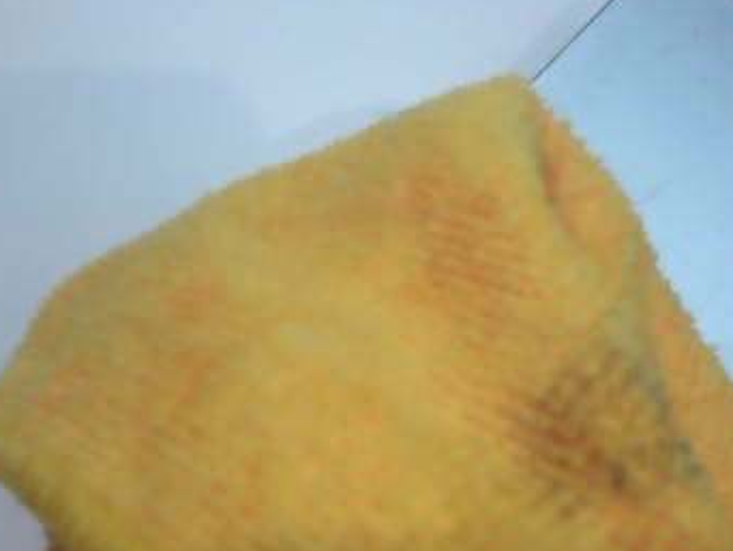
Prompt: What is the depth separation between the point at (106, 339) and the point at (26, 305), the farther of the two (mm)?
Response: 101 mm

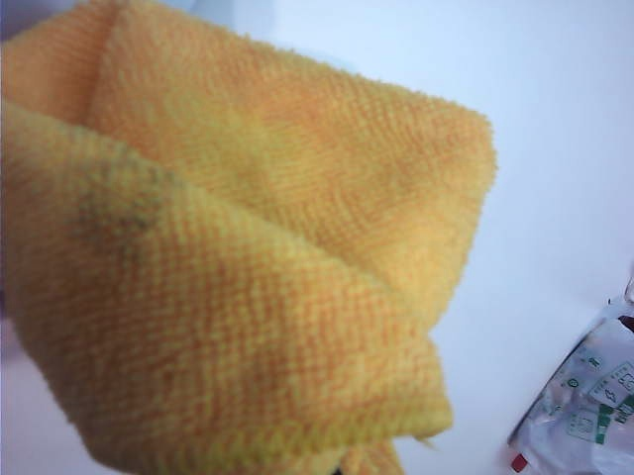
Prompt: What is the depth separation between the point at (89, 56) and the point at (28, 411), the farther of the two (mm)?
Response: 87 mm

